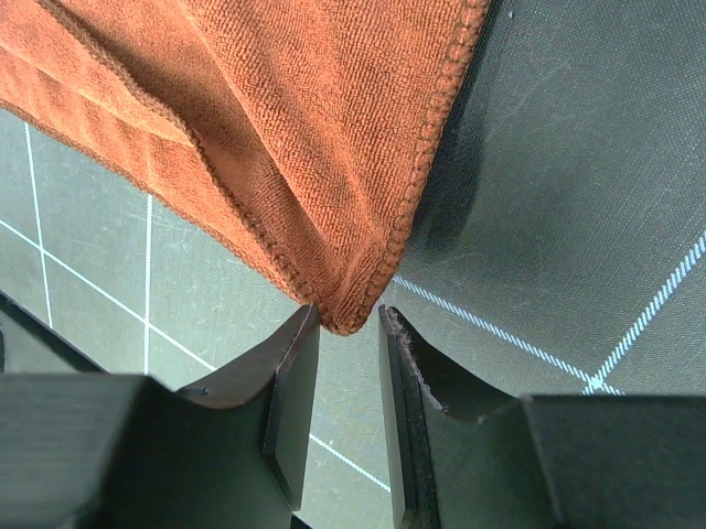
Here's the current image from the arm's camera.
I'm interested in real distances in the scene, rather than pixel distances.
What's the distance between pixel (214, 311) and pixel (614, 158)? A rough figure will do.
I'd say 7 inches.

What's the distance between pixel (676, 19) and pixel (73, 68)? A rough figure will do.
I'd say 9 inches.

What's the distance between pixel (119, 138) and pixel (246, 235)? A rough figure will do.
I'd say 4 inches.

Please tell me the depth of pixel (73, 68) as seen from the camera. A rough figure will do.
That's 8 inches.

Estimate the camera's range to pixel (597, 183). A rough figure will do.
I'd say 5 inches.

